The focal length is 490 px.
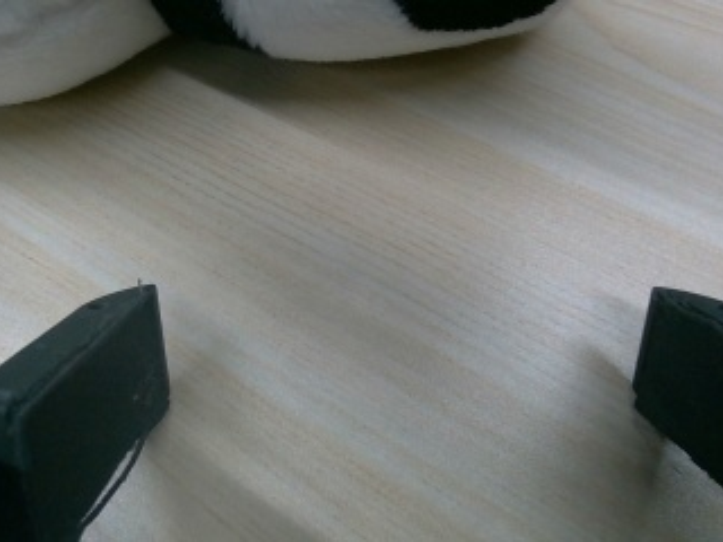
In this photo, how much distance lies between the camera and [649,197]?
0.399ft

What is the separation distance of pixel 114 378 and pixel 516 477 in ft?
0.238

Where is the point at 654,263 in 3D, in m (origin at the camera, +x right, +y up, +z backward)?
(0.067, 0.002, -0.113)

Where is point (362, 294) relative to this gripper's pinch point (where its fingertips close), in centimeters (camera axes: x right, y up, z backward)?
(-0.7, 0.1, 0.3)

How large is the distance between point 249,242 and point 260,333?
2.3cm

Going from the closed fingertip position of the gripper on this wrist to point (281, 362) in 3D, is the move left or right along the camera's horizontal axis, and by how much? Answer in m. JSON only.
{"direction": "left", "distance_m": 0.024}

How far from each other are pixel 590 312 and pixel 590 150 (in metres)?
0.046

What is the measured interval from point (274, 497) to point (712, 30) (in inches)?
7.01

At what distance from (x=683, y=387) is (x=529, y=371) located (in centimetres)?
3.2

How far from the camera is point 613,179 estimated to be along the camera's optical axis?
0.407 feet

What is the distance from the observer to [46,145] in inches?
5.01

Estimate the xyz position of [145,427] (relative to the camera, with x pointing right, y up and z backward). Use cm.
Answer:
(-3.4, -2.5, -7.8)

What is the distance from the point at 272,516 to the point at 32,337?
6.4 cm

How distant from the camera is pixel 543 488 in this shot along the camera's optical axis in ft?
0.302

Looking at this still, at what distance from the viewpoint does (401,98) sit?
0.136 metres

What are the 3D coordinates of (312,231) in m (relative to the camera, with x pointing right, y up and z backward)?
(-0.012, 0.009, -0.116)

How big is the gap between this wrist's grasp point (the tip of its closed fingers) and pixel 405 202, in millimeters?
25

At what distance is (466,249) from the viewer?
115 millimetres

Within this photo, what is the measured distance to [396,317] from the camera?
10.7 centimetres

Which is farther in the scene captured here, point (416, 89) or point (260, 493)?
point (416, 89)

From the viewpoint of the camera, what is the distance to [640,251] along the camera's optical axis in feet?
0.376

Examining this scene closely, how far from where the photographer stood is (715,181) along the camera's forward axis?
0.124m

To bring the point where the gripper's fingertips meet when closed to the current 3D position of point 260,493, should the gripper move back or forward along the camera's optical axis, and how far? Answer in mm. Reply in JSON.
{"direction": "back", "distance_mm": 21}

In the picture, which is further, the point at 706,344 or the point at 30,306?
the point at 30,306

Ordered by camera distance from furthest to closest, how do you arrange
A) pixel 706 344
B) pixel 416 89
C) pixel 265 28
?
pixel 416 89 → pixel 265 28 → pixel 706 344

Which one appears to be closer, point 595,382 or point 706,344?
point 706,344

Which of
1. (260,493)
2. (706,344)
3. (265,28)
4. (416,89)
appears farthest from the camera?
(416,89)
